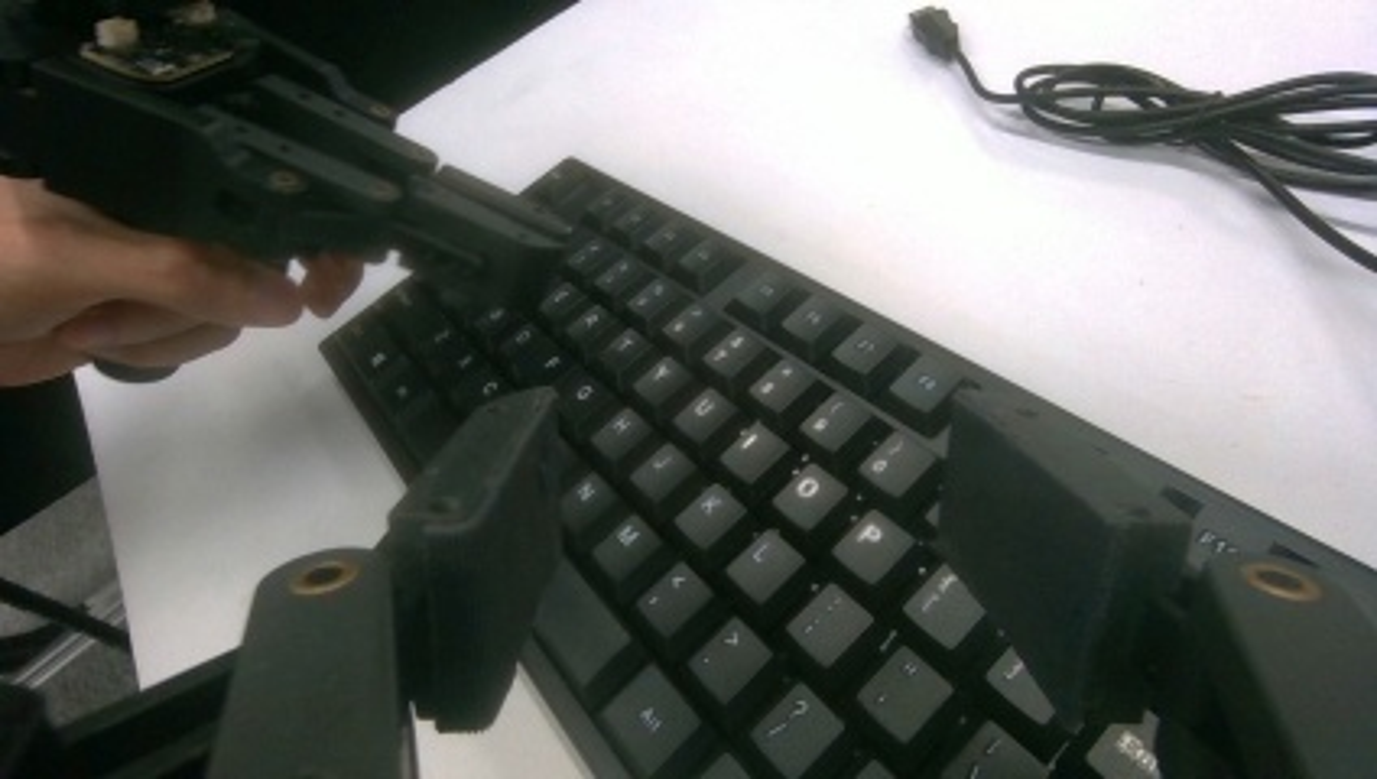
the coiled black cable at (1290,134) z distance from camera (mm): 205
